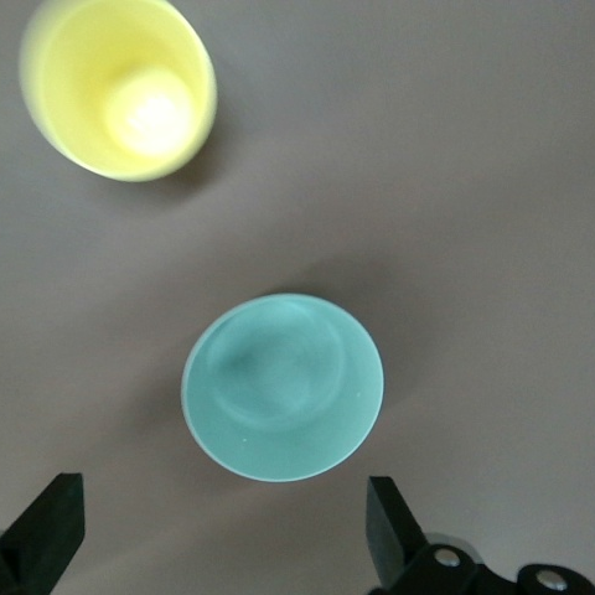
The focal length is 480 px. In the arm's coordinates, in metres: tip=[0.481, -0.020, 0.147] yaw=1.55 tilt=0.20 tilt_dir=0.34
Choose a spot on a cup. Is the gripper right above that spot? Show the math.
Cup: pixel (119, 84)
Spot straight below the gripper: (224, 336)
Error right in the picture ≈ -0.049 m
Error up in the picture ≈ 0.148 m
Picture right, in the arm's axes = (cos(yaw), sin(yaw)) = (cos(1.55), sin(1.55)) = (0.021, 1.000)
Picture up, in the arm's axes = (-sin(yaw), cos(yaw)) = (-1.000, 0.021)
Move = error right × picture right + error up × picture up = -0.049 × (0.021, 1.000) + 0.148 × (-1.000, 0.021) = (-0.149, -0.046) m
New position = tip + move = (0.481, -0.020) + (-0.149, -0.046) = (0.332, -0.066) m
Distance to move = √((-0.149)² + (-0.046)²) = 0.156 m
Lined up (within 0.02 m)? 0.156 ≥ 0.02, so no
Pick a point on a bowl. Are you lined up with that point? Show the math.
Bowl: pixel (282, 386)
Spot straight below the gripper: (224, 336)
Error right in the picture ≈ 0.037 m
Error up in the picture ≈ -0.036 m
Picture right, in the arm's axes = (cos(yaw), sin(yaw)) = (cos(1.55), sin(1.55)) = (0.021, 1.000)
Picture up, in the arm's axes = (-sin(yaw), cos(yaw)) = (-1.000, 0.021)
Move = error right × picture right + error up × picture up = 0.037 × (0.021, 1.000) + (-0.036) × (-1.000, 0.021) = (0.037, 0.036) m
New position = tip + move = (0.481, -0.020) + (0.037, 0.036) = (0.518, 0.016) m
Distance to move = √(0.037² + 0.036²) = 0.052 m
Lined up (within 0.02 m)? 0.052 ≥ 0.02, so no
